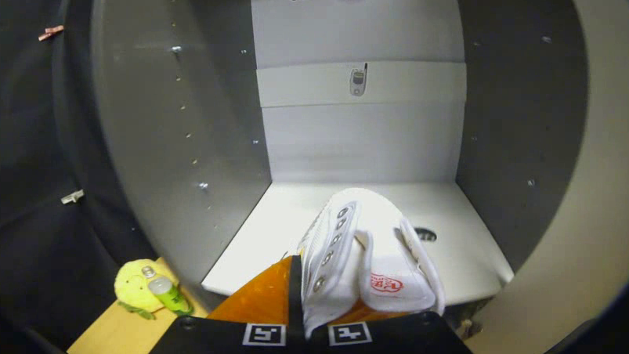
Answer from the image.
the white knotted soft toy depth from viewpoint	Not found
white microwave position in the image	Not found
small green bottle pixel	168,294
point 314,40 range from camera	33.5 cm
farthest of point 206,71 and point 157,54	Point 206,71
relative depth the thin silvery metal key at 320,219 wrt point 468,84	Can't see any thin silvery metal key
